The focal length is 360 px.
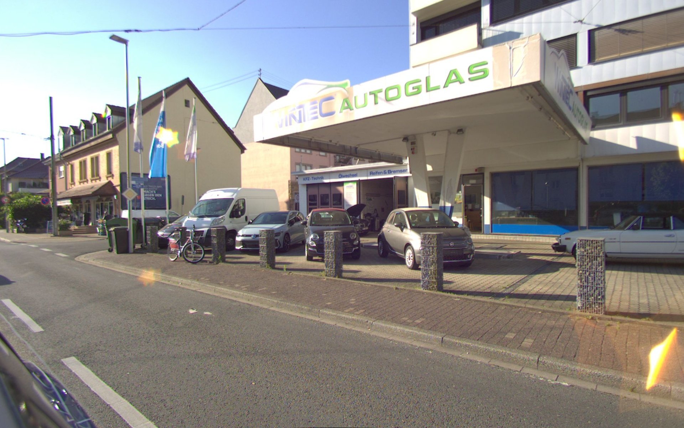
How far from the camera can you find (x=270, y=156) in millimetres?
43238

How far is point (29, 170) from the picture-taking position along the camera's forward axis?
197ft

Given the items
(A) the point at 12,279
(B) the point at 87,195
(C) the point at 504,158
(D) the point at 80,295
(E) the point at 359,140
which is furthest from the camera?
(B) the point at 87,195

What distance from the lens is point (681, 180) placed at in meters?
12.4

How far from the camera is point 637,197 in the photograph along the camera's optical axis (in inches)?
519

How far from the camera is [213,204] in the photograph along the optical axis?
49.9 ft

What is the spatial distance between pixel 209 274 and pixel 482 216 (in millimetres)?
15720

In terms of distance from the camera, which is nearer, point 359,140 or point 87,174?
point 359,140

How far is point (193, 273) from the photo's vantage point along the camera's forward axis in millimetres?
9082

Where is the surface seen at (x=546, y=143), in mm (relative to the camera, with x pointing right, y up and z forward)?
(8460, 2715, 14329)

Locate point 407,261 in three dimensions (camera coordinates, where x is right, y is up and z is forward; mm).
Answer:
(1780, -1201, 8916)

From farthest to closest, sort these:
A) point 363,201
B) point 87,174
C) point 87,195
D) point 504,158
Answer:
point 87,174, point 87,195, point 363,201, point 504,158

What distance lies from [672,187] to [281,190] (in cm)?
3482

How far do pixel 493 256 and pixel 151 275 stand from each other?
9.46 meters

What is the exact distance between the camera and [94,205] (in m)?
31.6

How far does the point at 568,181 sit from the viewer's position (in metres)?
14.5

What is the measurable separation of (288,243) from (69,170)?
34565 millimetres

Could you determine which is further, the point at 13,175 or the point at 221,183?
the point at 13,175

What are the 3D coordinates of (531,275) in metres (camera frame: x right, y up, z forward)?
(4.21, -1.31, 7.69)

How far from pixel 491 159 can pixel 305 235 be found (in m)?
9.11

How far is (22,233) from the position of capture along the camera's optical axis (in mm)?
31435

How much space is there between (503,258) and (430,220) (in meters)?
2.28

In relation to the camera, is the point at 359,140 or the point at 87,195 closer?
the point at 359,140
